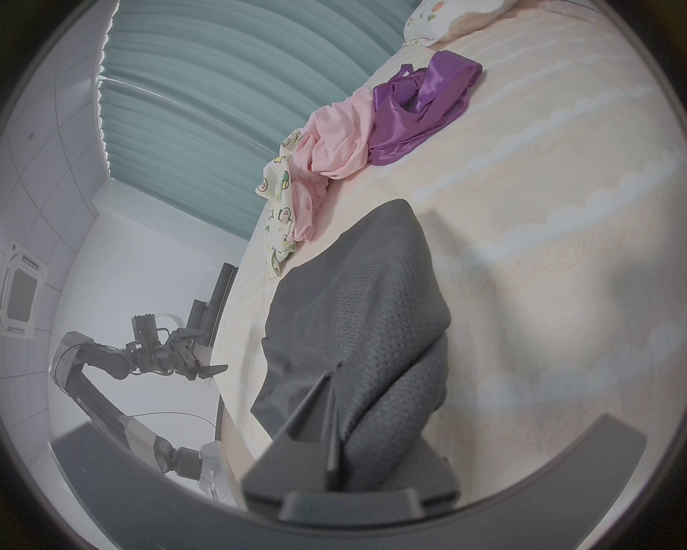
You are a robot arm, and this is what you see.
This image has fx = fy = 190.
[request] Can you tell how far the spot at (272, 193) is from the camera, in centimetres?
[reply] 29.2 cm
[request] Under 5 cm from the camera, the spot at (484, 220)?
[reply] no
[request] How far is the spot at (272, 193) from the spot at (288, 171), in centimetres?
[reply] 5.0 cm
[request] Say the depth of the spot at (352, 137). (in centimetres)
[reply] 22.8 cm
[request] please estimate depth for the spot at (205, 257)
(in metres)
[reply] 2.296 m
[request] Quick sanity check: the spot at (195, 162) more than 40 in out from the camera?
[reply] yes
